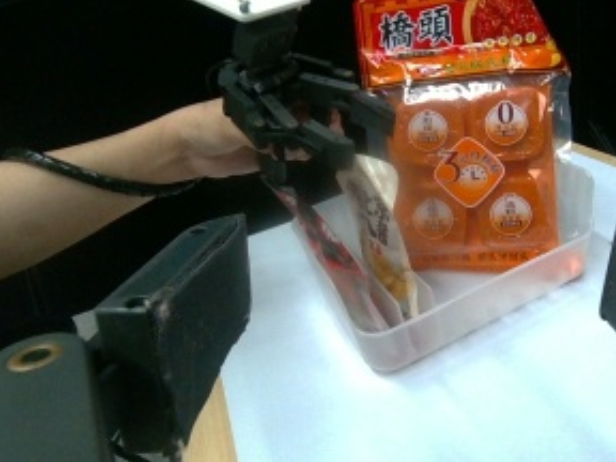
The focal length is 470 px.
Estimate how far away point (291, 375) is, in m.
0.376
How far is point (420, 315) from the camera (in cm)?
33.9
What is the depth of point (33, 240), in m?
0.401
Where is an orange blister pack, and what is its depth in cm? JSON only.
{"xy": [460, 58], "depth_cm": 41.1}
